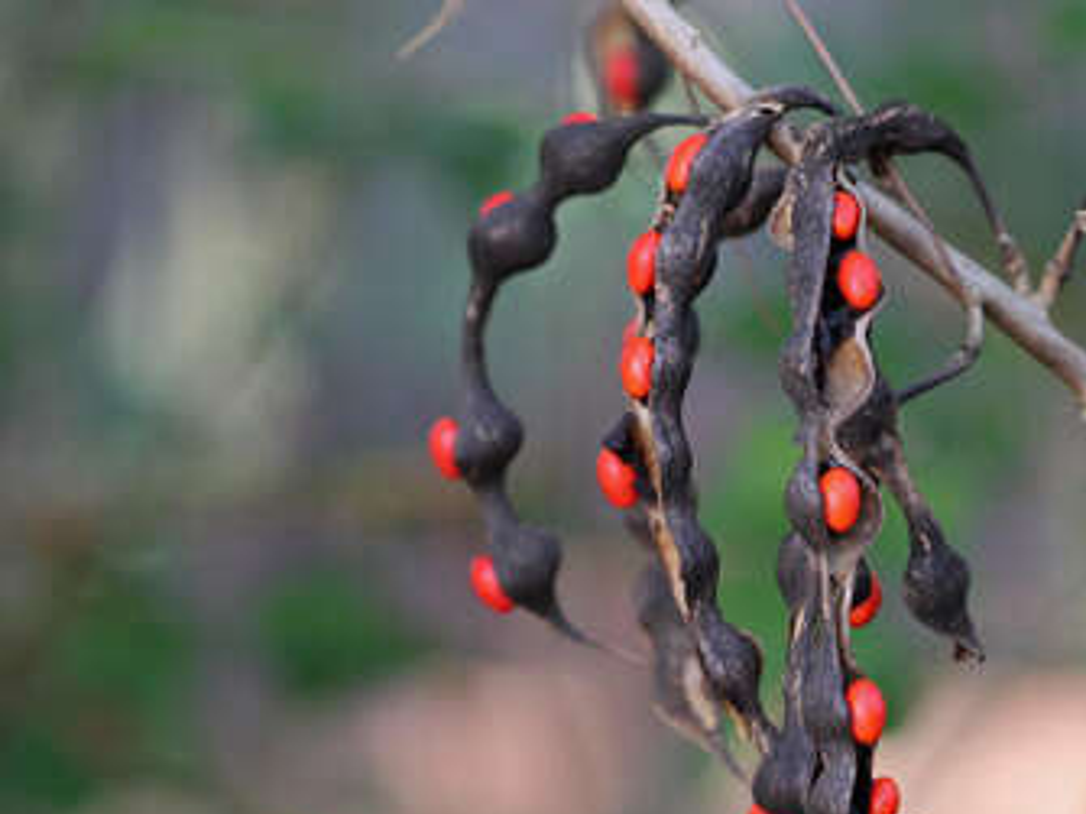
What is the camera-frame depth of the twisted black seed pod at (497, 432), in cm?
85.9
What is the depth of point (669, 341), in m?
0.807
